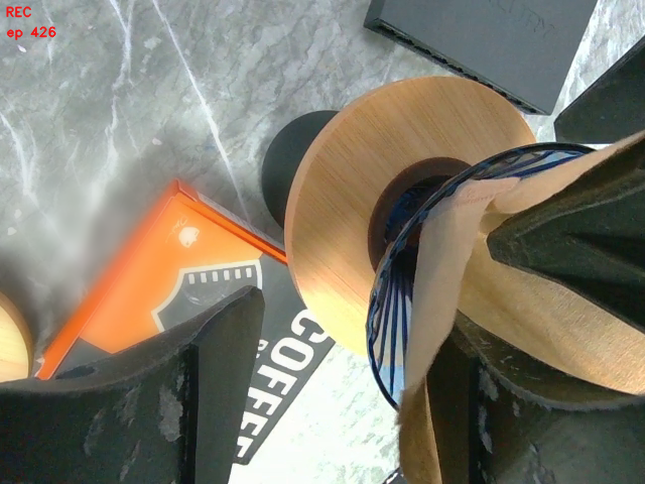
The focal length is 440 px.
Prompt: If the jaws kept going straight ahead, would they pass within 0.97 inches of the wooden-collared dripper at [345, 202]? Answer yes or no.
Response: yes

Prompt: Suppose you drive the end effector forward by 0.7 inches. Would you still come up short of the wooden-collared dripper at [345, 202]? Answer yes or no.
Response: yes

